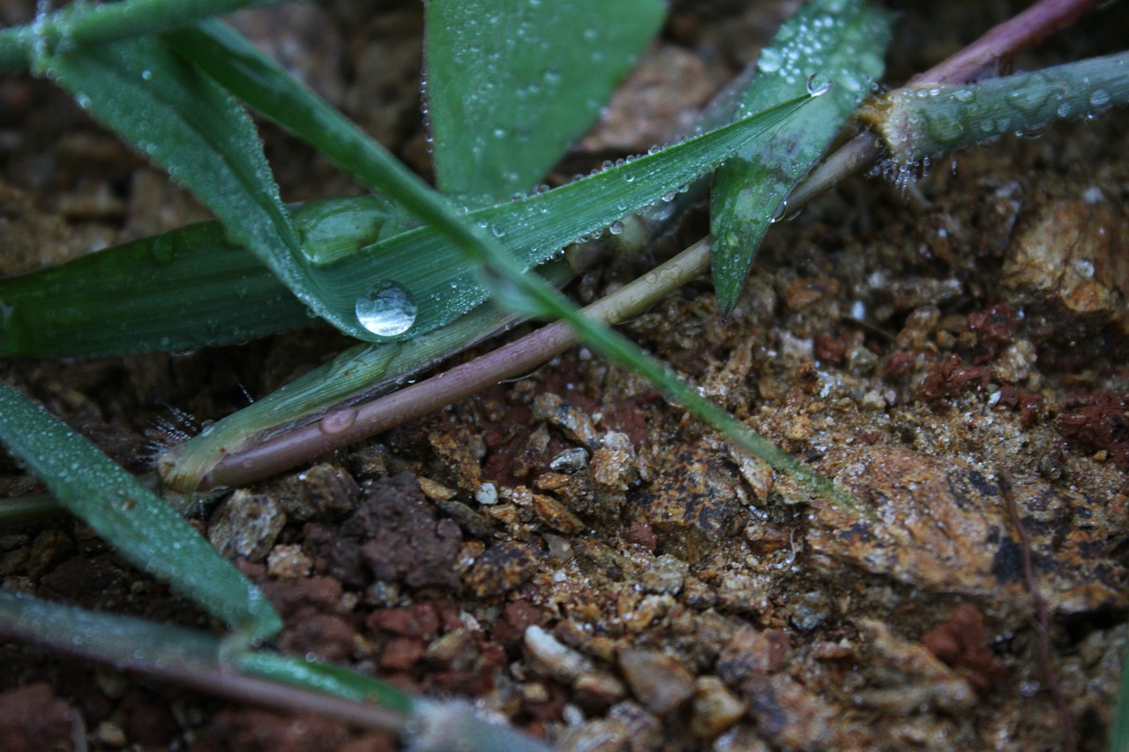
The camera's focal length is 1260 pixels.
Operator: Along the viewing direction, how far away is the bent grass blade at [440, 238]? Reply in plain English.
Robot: Estimated at 11.0 cm.
